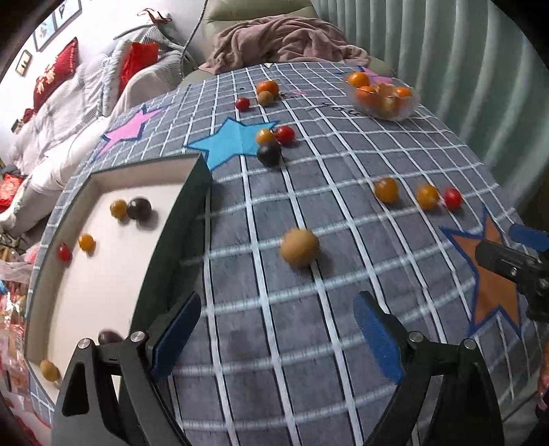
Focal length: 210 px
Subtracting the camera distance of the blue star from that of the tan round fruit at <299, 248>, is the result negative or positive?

Negative

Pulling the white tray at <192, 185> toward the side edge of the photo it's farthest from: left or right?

Right

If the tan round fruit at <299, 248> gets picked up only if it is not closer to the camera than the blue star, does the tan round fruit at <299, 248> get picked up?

No

